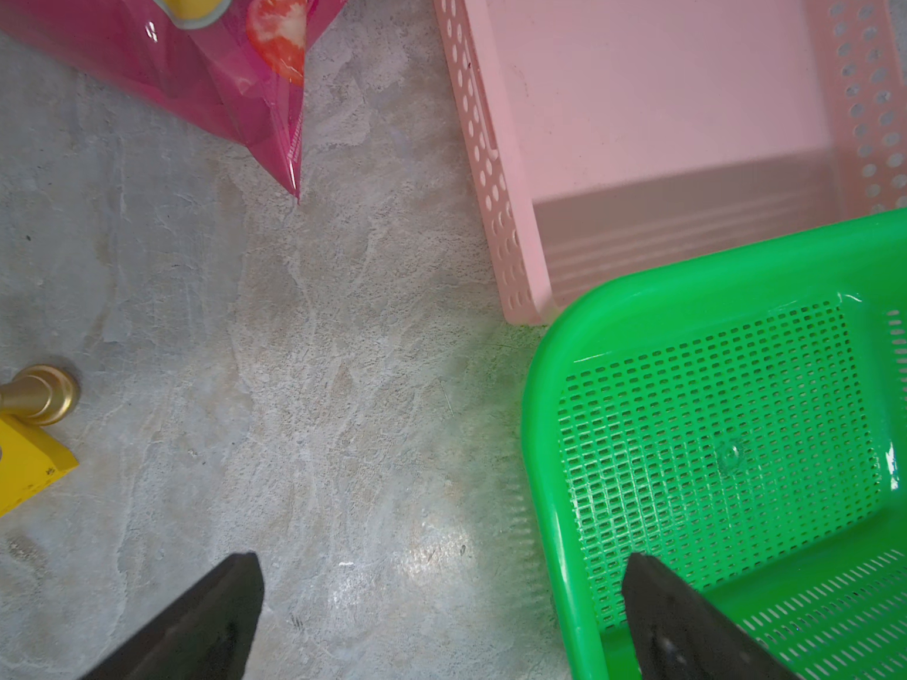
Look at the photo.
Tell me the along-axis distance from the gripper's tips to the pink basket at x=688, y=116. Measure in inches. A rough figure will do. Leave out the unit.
11
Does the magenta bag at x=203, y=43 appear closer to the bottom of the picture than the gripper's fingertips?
no
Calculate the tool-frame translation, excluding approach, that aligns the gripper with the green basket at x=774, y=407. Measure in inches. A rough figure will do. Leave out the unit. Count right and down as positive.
(10, 4)
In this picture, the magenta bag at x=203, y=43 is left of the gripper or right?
left
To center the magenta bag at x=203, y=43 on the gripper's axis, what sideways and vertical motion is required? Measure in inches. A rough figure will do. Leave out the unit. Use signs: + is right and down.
(-4, -5)
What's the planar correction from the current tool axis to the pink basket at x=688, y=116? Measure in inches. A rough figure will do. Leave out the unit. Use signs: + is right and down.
(7, -4)
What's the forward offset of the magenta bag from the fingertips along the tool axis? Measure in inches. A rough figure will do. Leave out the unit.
5
